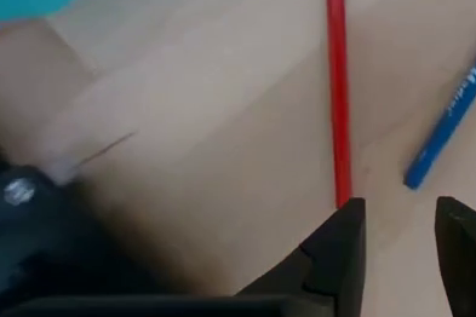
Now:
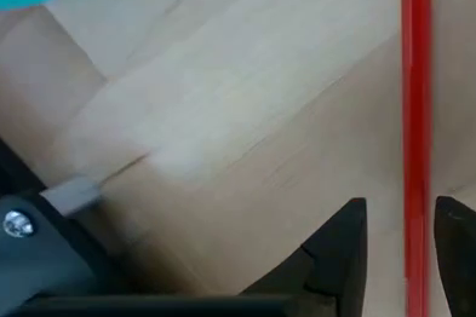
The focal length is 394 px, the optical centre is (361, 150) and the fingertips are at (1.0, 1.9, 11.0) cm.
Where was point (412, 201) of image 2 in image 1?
[341, 154]
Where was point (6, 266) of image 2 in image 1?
[1, 233]
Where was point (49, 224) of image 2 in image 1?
[46, 191]
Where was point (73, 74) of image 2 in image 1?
[64, 75]
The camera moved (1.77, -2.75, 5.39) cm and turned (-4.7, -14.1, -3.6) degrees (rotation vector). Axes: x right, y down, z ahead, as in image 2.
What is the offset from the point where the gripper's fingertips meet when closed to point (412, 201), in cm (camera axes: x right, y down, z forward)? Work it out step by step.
Same point in image 1: (341, 154)
Lens distortion: small
With the camera's turn undone = (341, 154) rotated by (4.7, 14.1, 3.6) degrees = (440, 123)
Disparity in y = 123 - 201 = -78 px
Pixels from centre = 123 - 150 = -27 px
Depth = (focal length · move down - pixels from centre · move ahead) / disparity = (394 · (-2.75) - (-27) · 5.39) / (-78) = (-1083.5 - (-145.53)) / (-78) = -937.97 / (-78) = 12.0 cm
Right of the camera = (x - centre x) · depth / focal length = (412 - 361) · 12.0 / 394 = 1.6 cm
Down from the camera = (y - centre y) · depth / focal length = (201 - 150) · 12.0 / 394 = 1.6 cm
Offset = (right, down, depth) - fingertips = (1.6, 1.6, 12.0) - (1.0, 1.9, 11.0) = (0.6, -0.3, 1.0) cm
Would the fingertips close on that exact spot? maybe
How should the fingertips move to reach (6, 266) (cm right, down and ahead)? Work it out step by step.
Same point in image 1: (1, 233)
Lens distortion: small
With the camera's turn undone = (1, 233) rotated by (4.7, 14.1, 3.6) degrees = (149, 173)
Disparity in x = 149 - 6 = 143 px
Pixels from centre = 149 - 361 = -212 px
Depth = (focal length · move right - pixels from centre · move ahead) / disparity = (394 · 1.77 - (-212) · 5.39) / 143 = (697.38 - (-1142.68)) / 143 = 1840.06 / 143 = 12.9 cm
Right of the camera ≈ -11.8 cm
Down from the camera ≈ 3.9 cm
Offset = (right, down, depth) - fingertips = (-11.8, 3.9, 12.9) - (1.0, 1.9, 11.0) = (-12.8, 2.0, 1.9) cm
Would the fingertips close on that exact spot? no
